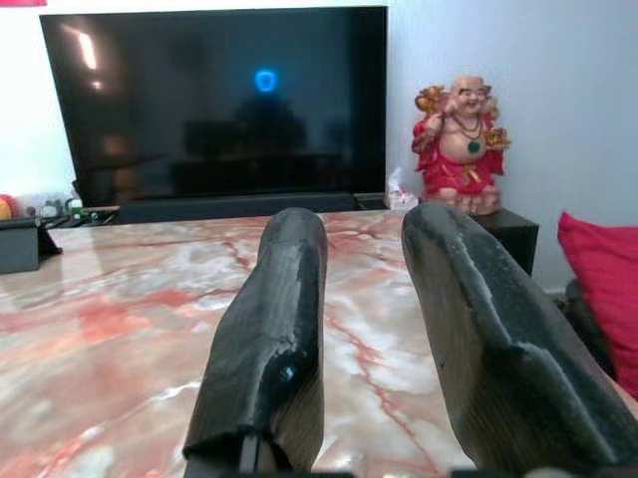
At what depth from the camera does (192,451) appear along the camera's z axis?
6.2 centimetres

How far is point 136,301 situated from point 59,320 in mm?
77

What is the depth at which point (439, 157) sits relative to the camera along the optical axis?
1260 millimetres

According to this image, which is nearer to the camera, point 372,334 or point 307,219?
point 307,219

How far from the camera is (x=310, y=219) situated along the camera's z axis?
0.096m

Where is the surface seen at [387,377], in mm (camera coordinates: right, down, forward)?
(52, 109, 306)

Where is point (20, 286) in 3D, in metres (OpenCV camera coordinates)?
(-0.392, 0.066, 0.522)

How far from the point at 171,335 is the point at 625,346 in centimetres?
73.9

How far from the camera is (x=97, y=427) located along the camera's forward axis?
27.2 centimetres

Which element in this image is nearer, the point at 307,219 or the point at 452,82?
the point at 307,219

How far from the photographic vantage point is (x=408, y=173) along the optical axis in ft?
4.712

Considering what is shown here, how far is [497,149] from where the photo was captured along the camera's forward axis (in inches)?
49.23

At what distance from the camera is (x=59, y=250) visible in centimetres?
63.7

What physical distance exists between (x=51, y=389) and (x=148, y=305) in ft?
0.457

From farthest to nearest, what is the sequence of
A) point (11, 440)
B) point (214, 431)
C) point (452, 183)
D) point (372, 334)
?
point (452, 183) > point (372, 334) > point (11, 440) > point (214, 431)

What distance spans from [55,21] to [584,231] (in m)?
1.469

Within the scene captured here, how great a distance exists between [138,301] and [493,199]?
1146 mm

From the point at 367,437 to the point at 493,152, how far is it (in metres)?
1.209

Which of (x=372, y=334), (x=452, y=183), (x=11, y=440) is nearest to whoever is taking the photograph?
(x=11, y=440)

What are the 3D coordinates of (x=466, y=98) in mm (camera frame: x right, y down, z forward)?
(447, -419, 1209)

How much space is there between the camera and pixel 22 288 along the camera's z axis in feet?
1.688

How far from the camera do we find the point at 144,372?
32.8cm

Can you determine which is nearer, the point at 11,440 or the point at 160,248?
the point at 11,440
